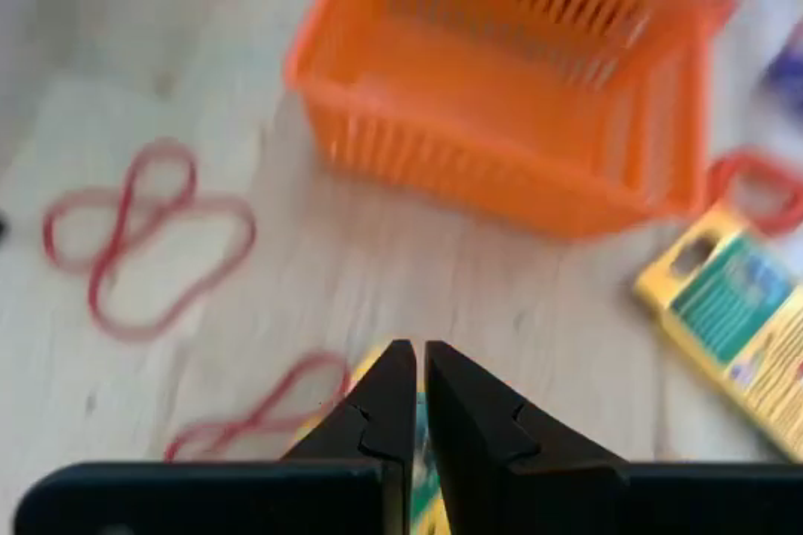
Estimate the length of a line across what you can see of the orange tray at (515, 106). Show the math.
Actual size: about 14.5 cm
Edge pixels: (310, 118), (705, 118)
Size in pixels = 705 - 310 = 395 px
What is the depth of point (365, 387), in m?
0.08
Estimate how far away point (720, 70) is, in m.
0.27
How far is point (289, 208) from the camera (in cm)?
20.1
